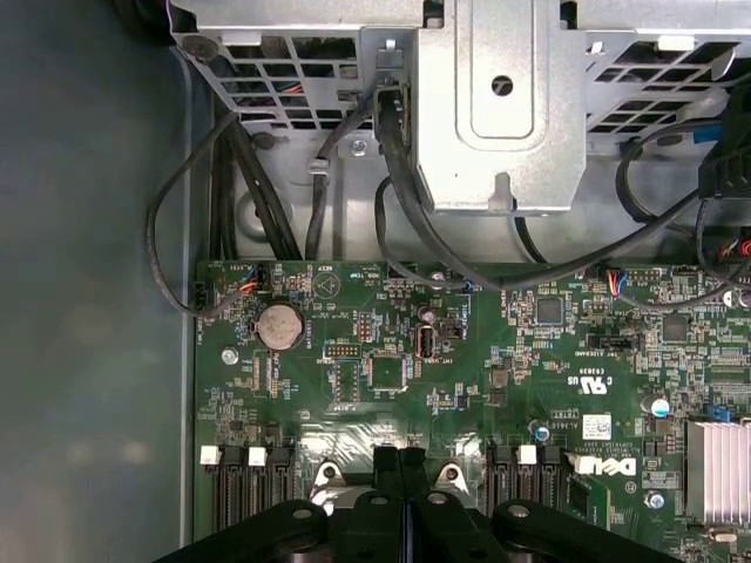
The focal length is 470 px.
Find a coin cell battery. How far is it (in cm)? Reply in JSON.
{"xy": [279, 327], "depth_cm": 20.7}
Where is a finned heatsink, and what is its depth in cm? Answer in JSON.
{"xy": [718, 470], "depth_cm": 20.0}
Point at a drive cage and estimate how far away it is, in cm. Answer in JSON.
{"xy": [505, 106], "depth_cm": 13.2}
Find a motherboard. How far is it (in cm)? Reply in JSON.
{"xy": [469, 375], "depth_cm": 21.2}
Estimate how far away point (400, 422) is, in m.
0.21
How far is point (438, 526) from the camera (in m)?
0.10
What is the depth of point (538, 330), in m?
0.21
